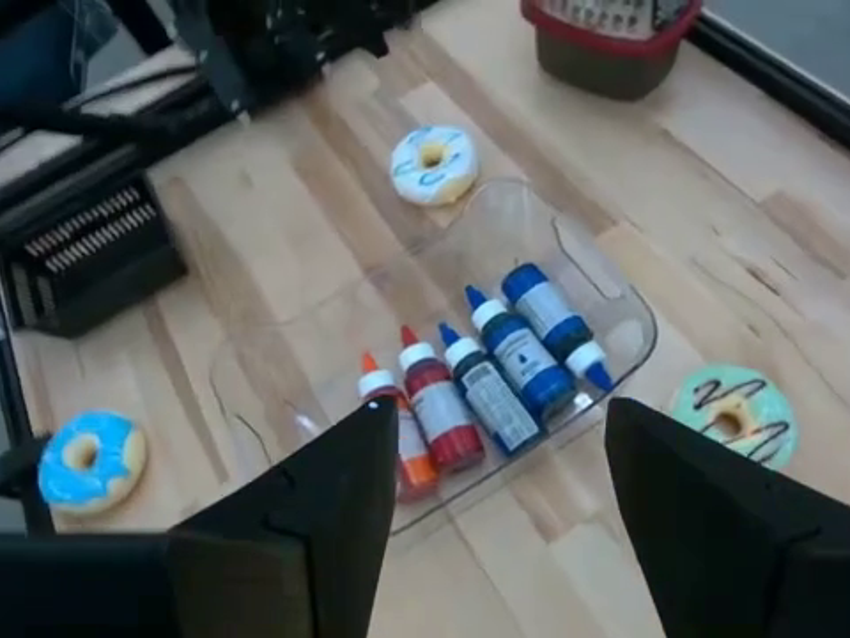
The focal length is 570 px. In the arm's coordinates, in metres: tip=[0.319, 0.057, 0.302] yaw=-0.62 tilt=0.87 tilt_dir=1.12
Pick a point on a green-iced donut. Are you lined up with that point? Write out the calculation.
Green-iced donut: pixel (728, 412)
Spot straight below the gripper: (557, 571)
Offset right in the picture ≈ 0.123 m
Offset up in the picture ≈ 0.095 m
Picture right, in the arm's axes = (cos(yaw), sin(yaw)) = (cos(-0.62), sin(-0.62)) = (0.814, -0.581)
Picture up, in the arm's axes = (-sin(yaw), cos(yaw)) = (0.581, 0.814)
Move = offset right × picture right + offset up × picture up = 0.123 × (0.814, -0.581) + 0.095 × (0.581, 0.814) = (0.155, 0.006) m
Goal = tip + move = (0.319, 0.057) + (0.155, 0.006) = (0.474, 0.063) m
Distance to move = √(0.155² + 0.006²) = 0.155 m
Lined up (within 0.02 m)? 0.155 ≥ 0.02, so no
